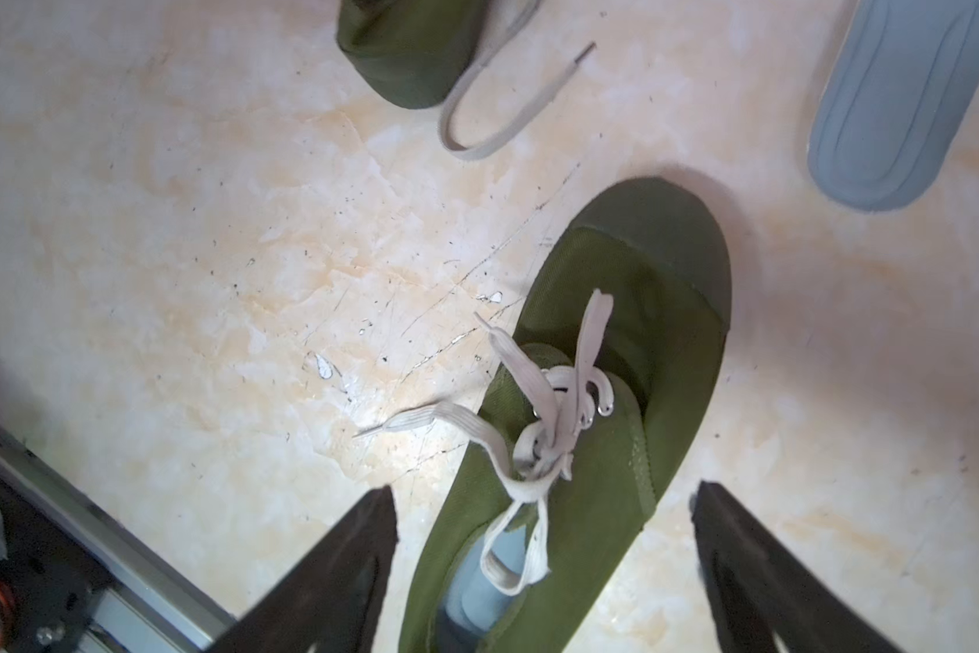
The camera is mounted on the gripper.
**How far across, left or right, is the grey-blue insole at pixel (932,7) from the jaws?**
0.209 m right to line up with the grey-blue insole at pixel (932,7).

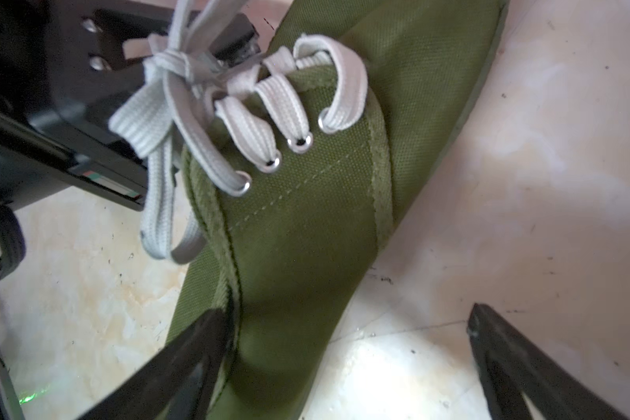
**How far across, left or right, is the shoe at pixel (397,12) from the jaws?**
0.019 m right to line up with the shoe at pixel (397,12).

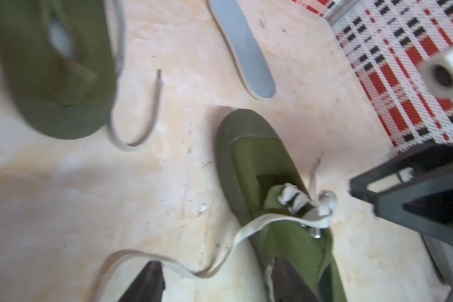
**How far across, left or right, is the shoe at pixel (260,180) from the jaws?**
0.044 m right to line up with the shoe at pixel (260,180).

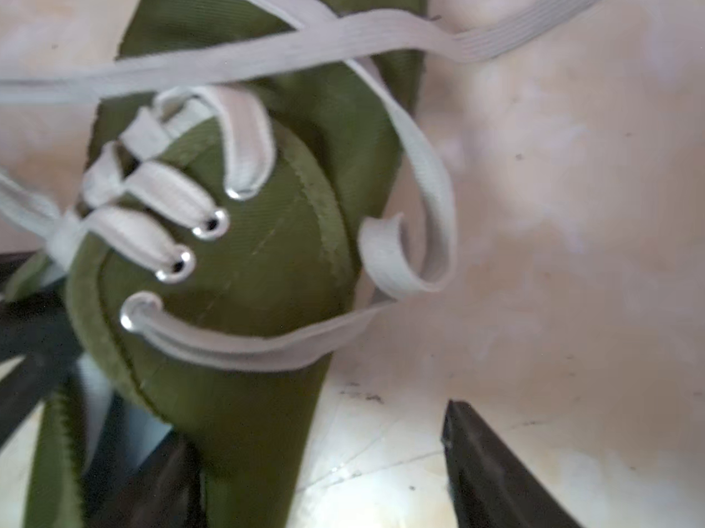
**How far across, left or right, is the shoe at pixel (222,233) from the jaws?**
0.025 m left to line up with the shoe at pixel (222,233).

